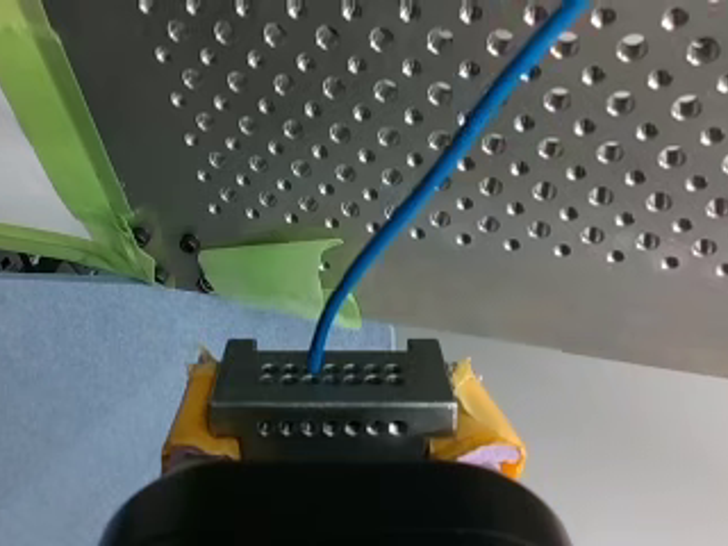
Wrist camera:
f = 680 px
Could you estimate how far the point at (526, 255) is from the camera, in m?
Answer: 0.298
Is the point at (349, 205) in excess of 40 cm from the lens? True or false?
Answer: False
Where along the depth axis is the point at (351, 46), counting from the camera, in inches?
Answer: 9.7
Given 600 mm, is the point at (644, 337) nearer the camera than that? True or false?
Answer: True
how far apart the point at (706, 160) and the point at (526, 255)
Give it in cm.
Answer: 7.8
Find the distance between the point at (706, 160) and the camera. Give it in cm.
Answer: 24.5
